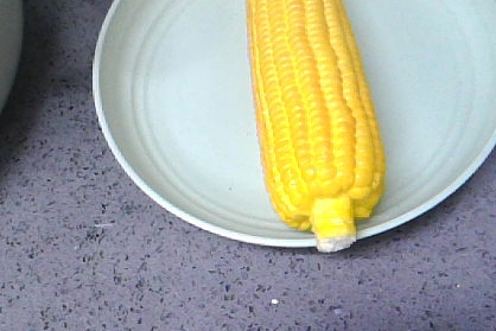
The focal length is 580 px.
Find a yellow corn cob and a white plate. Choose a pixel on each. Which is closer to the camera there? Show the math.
Yellow corn cob: pixel (324, 163), depth ≈ 22.0 cm
White plate: pixel (437, 44), depth ≈ 28.6 cm
Comparison: 22.0 < 28.6
Closer: yellow corn cob
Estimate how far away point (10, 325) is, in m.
0.267
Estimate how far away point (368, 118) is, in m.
0.236
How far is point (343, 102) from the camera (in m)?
0.231
